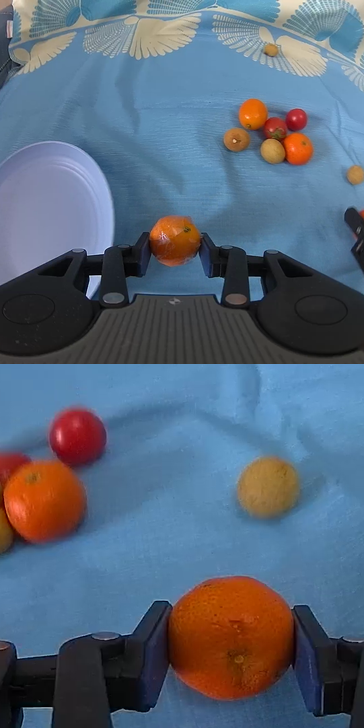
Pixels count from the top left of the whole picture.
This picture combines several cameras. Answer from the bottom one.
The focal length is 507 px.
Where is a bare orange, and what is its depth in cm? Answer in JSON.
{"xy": [231, 631], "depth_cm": 11.8}
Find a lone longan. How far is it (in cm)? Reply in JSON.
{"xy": [269, 487], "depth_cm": 20.3}
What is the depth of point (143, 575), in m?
0.197
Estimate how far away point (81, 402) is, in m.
0.302
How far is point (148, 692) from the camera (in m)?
0.095
